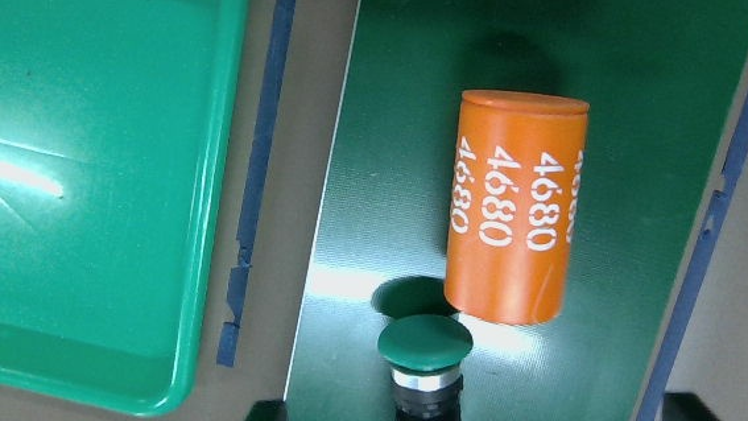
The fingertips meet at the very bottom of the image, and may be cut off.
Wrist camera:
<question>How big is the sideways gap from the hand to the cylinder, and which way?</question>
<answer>1.9 cm to the right</answer>
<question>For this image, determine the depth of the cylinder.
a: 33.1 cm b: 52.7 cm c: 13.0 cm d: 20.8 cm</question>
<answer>d</answer>
